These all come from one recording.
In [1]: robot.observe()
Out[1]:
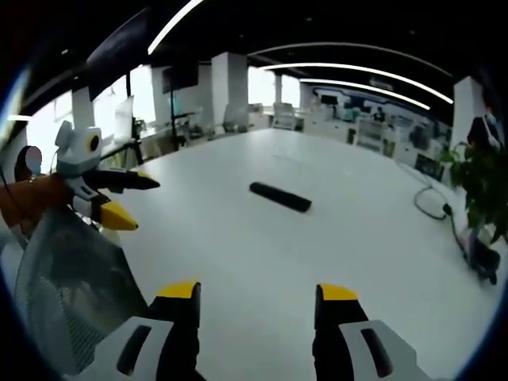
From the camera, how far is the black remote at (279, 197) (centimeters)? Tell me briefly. Roughly 36.7 cm.
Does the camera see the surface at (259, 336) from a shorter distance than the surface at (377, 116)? Yes.
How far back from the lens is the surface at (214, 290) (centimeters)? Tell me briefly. About 19.3 cm from the camera.
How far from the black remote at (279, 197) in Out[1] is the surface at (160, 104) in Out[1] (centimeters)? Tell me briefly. They're about 329.8 cm apart.
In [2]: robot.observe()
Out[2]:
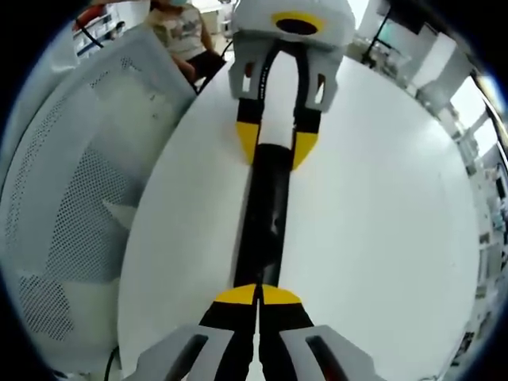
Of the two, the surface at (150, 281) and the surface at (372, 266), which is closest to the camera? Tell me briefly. The surface at (150, 281) is closer to the camera.
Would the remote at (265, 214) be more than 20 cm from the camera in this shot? No.
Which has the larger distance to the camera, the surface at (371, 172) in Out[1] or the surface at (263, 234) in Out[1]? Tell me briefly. I'd go with the surface at (371, 172) in Out[1].
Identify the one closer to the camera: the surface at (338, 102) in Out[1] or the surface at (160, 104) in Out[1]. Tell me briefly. Going with the surface at (160, 104) in Out[1].
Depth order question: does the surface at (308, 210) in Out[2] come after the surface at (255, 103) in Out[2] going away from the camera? Yes.
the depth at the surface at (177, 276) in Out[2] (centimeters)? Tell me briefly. Approximately 13.4 cm.
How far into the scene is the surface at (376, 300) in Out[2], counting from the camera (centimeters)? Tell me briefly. 13.6 cm.
